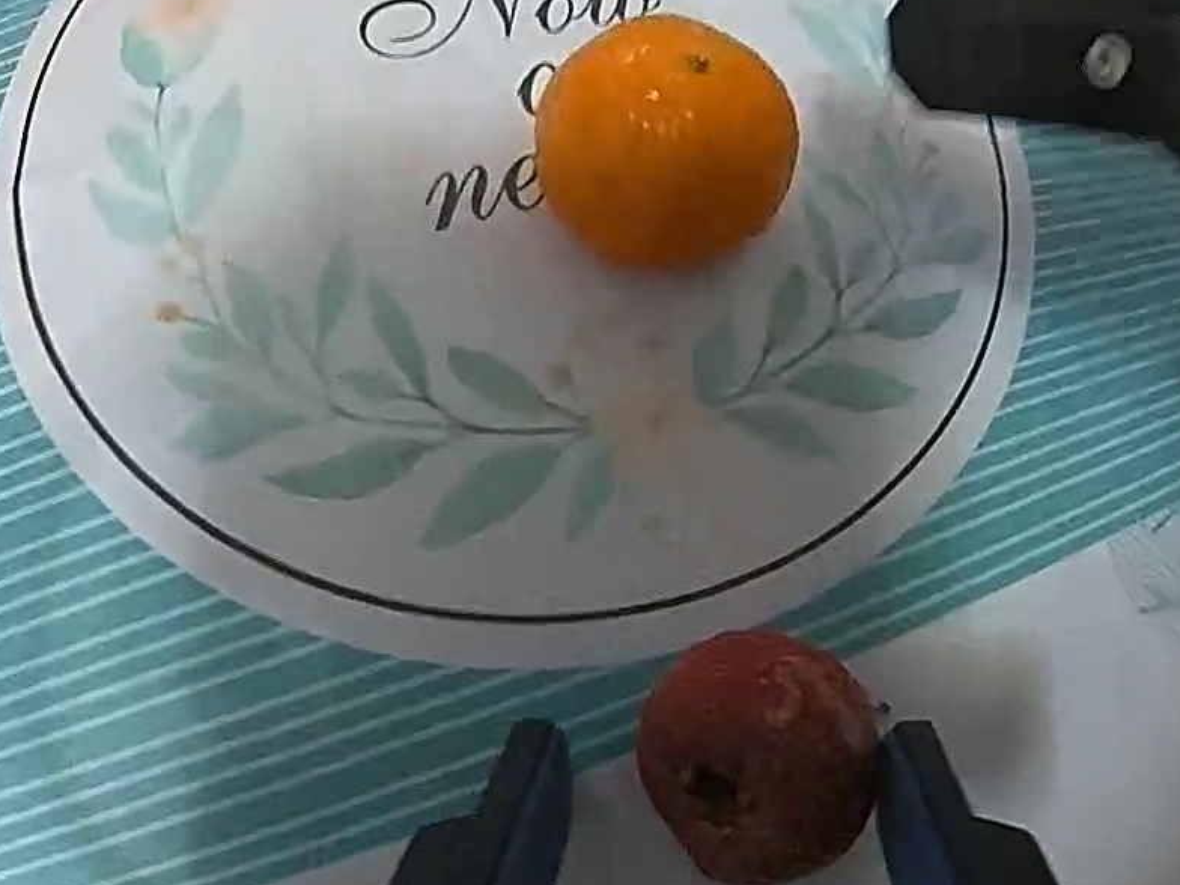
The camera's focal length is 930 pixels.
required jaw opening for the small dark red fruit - 0.031 metres
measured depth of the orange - 0.122 metres
